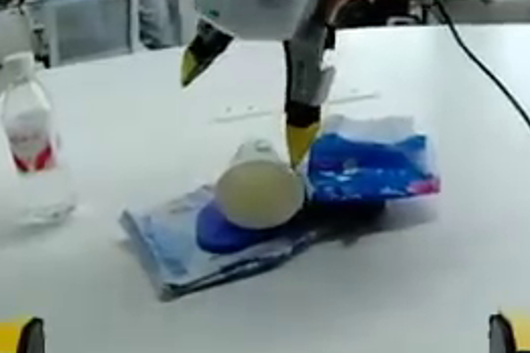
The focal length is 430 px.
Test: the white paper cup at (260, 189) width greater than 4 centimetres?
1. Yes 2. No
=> 1
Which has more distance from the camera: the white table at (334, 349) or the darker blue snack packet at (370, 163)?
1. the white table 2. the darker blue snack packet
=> 2
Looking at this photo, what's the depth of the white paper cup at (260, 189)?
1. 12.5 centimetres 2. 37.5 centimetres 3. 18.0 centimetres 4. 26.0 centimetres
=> 2
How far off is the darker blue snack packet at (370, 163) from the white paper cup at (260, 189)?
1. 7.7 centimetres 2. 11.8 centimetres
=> 2
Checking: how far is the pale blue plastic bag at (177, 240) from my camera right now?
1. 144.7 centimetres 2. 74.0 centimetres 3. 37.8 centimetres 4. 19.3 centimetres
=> 3
